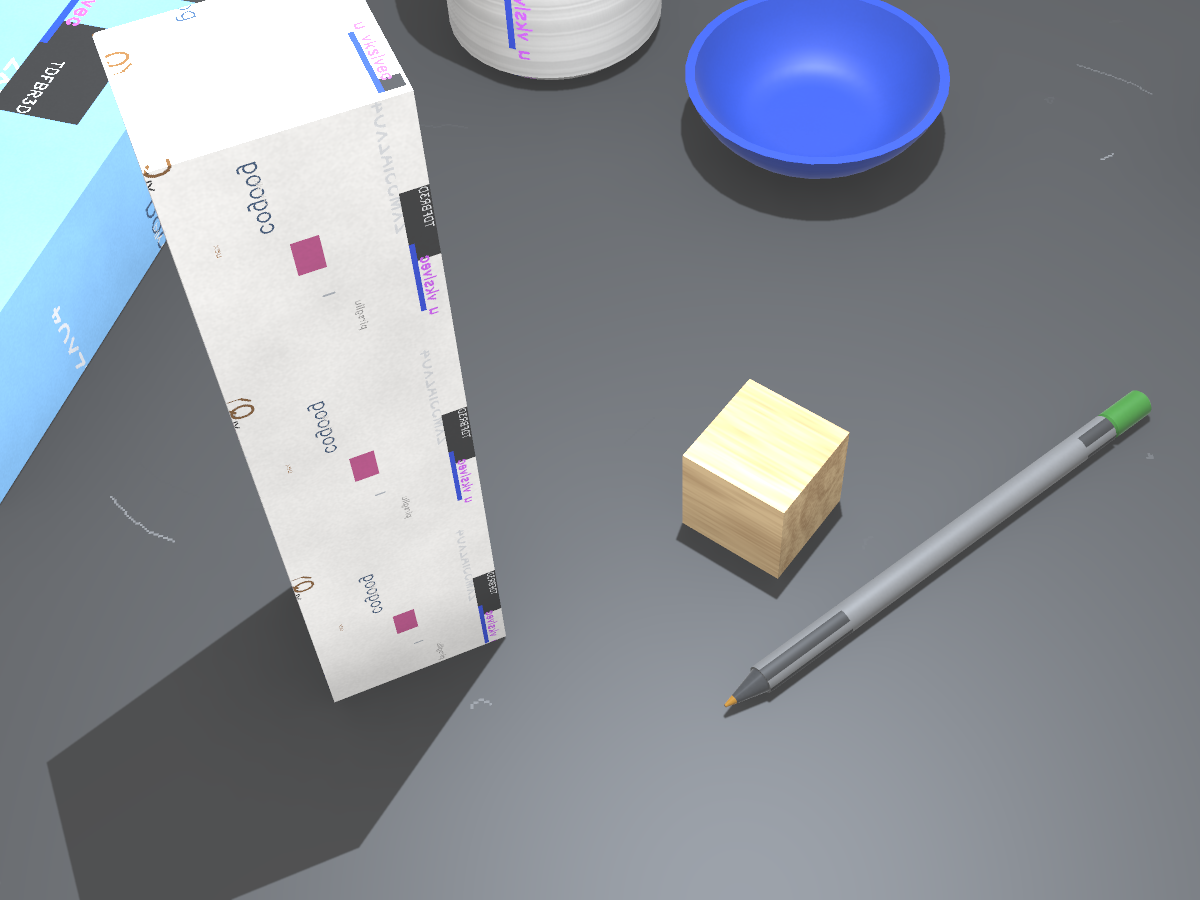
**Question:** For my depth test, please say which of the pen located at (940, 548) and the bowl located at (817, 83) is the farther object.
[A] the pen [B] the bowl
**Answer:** [B]

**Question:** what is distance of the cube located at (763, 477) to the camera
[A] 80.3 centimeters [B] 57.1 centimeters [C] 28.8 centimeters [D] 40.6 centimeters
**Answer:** [D]

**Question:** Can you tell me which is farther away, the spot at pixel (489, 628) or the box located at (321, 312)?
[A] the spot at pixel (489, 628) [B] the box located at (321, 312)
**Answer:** [A]

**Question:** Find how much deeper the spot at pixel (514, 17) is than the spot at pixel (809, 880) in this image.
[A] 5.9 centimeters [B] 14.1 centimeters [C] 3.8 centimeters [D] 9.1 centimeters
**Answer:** [B]

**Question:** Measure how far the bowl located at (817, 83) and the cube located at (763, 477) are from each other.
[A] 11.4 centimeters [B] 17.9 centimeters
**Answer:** [B]

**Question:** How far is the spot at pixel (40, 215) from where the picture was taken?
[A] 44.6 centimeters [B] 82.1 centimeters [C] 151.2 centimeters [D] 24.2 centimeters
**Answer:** [A]

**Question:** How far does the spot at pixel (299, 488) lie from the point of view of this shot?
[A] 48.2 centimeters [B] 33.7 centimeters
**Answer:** [B]

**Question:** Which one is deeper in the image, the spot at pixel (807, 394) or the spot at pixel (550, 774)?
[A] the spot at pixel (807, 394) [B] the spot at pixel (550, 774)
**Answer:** [A]

